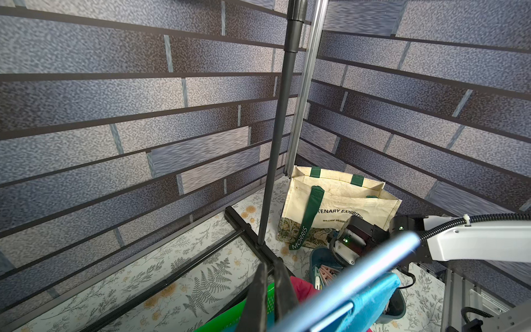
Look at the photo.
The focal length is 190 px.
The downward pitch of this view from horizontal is 32°.
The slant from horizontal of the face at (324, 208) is 90°.
